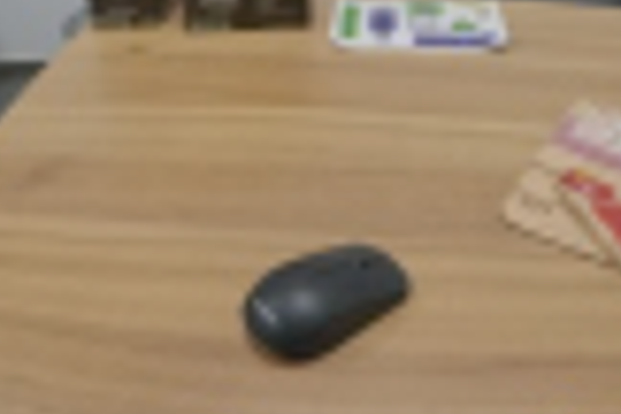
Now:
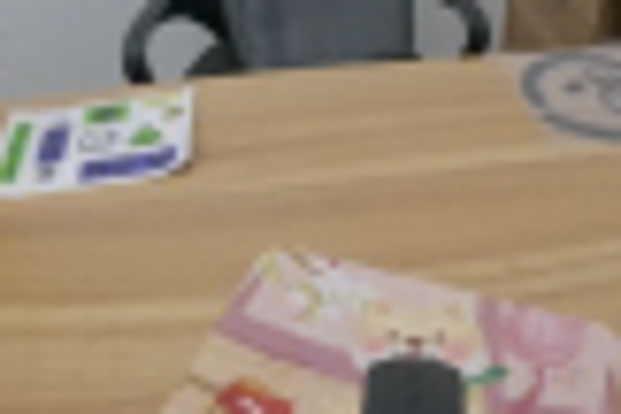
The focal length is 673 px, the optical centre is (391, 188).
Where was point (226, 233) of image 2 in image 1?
[544, 90]
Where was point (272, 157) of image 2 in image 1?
[566, 52]
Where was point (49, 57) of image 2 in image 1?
hidden
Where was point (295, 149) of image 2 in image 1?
[583, 50]
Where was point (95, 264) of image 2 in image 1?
[444, 95]
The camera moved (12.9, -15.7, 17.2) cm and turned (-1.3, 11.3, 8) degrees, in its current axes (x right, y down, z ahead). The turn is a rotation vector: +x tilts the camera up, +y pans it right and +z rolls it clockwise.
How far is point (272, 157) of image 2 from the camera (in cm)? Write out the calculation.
Match in image 1: (566, 52)
Lens distortion: too large to triangulate
Depth by eye ~ 56.9 cm
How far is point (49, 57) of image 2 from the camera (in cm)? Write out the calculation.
Match in image 1: hidden, so can't triangulate
Depth by eye ~ 169.9 cm
